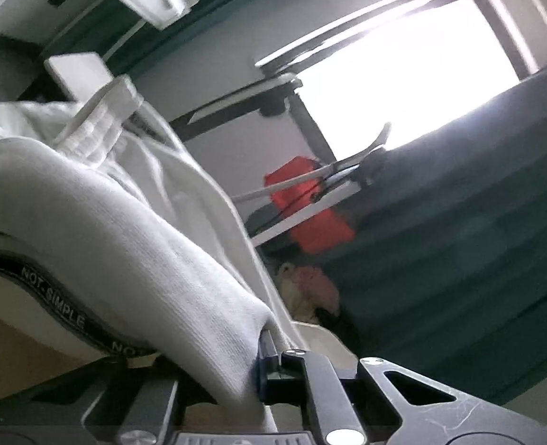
Tell me how far into the scene the spot at (126,225) sits, measured from the camera. A rough figure will do. Write numbers in words. nine centimetres
Quick one: depth of the point at (478,43)? A rough figure will do. Write numbers in words. one hundred fifty-seven centimetres
How far from the camera would you say the point at (327,201) is? A rough figure will do. Write numbers in words. one hundred twelve centimetres
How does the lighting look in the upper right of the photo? A bright area there is blown out to pure white, while the surroundings are much darker.
Depth comparison between the point at (99,150) and the point at (426,240): which is farther? the point at (426,240)
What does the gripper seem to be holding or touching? It seems to be touching a piece of white fabric that drapes down between its black fingers.
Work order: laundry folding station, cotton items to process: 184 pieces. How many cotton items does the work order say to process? The work order says to process 184 pieces.
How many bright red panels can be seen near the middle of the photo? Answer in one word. One
